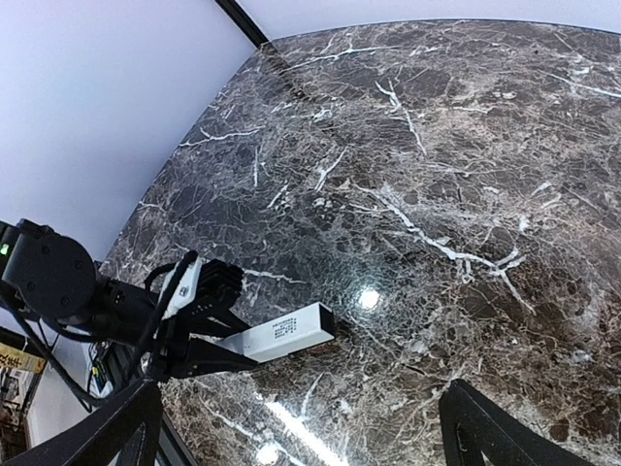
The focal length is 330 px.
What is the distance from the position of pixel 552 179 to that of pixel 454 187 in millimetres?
98

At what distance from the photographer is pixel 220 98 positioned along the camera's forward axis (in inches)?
28.43

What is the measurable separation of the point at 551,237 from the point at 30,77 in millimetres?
884

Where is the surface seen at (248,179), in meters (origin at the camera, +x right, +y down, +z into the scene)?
(-0.078, -0.081, 0.488)

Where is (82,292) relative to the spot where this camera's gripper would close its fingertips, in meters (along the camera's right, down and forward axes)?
(-0.141, -0.014, 0.087)

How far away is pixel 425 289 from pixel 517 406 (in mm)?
125

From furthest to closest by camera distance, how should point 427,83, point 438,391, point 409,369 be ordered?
point 427,83, point 409,369, point 438,391

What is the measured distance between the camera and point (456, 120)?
0.328m

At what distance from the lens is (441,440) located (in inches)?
7.90

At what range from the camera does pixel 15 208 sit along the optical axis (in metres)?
0.538

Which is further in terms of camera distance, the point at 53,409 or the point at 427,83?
the point at 53,409

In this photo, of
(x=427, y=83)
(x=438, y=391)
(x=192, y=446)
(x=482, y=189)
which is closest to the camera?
(x=438, y=391)

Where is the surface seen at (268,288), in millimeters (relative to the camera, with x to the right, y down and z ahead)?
(-37, 61, 365)

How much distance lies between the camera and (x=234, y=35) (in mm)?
774

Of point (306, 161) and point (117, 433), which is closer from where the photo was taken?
point (117, 433)

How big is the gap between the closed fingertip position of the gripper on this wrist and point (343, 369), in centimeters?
19.6

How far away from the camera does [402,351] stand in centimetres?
25.4

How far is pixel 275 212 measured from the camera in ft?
1.376

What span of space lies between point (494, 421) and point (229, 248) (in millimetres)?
400

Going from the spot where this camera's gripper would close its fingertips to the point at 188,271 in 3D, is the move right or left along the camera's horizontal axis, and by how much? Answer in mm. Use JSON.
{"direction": "left", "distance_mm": 84}

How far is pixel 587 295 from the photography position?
0.185 meters

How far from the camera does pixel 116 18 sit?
1.860 ft

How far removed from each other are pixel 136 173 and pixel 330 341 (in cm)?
63.8

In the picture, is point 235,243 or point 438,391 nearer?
point 438,391

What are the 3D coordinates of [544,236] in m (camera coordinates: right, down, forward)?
(0.202, 0.002, 0.225)

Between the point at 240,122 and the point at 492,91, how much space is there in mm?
441

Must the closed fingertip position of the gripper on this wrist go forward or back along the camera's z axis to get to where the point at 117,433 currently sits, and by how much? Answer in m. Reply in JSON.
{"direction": "back", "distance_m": 0.028}
